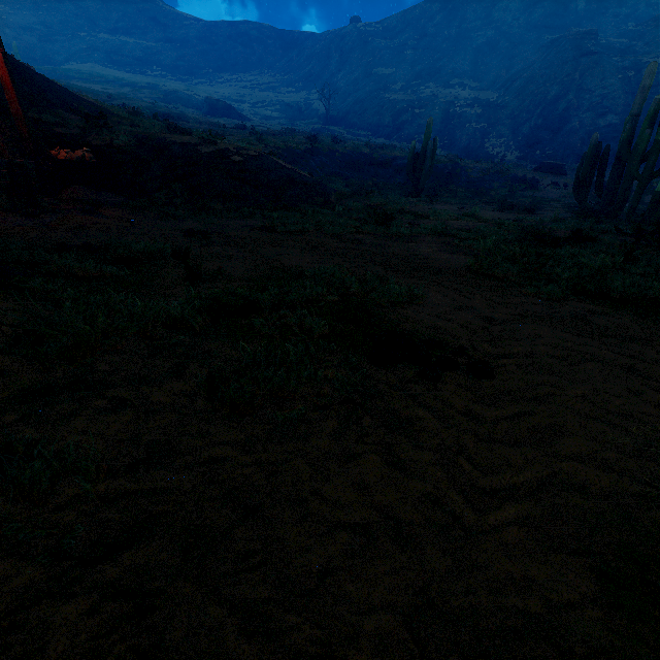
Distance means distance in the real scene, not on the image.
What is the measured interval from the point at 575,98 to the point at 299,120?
4202 cm

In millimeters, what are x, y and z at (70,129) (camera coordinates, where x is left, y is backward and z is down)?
(8437, -10734, -6524)

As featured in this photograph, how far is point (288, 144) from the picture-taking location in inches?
927

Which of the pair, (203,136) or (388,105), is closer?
(203,136)

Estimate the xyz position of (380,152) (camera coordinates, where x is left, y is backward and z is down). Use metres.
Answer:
(-4.14, -27.30, -14.71)

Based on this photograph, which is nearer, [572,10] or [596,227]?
[596,227]

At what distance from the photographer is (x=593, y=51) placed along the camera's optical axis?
1703 inches

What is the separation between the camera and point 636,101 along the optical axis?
13133 millimetres

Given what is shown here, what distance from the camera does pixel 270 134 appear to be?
27.8 m

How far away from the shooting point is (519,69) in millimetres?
51281

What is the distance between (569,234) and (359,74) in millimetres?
72669

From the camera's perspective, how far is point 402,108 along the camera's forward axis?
5016 centimetres

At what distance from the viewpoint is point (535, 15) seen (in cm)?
5862

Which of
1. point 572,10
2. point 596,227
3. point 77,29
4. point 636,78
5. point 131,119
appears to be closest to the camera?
point 596,227

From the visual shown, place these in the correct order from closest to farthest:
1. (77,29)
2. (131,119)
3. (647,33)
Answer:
(131,119) < (647,33) < (77,29)

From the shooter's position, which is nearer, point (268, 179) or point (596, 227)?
point (596, 227)

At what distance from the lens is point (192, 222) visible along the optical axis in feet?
28.9

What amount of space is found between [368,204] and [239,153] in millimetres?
5410

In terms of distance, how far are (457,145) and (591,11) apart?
41.6 meters

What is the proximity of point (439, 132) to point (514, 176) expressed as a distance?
2398 cm

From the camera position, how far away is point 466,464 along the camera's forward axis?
1508 millimetres

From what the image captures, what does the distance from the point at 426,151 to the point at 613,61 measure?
44.7 meters

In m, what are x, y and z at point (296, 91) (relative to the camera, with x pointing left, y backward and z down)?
(7.48, -73.69, -53.31)
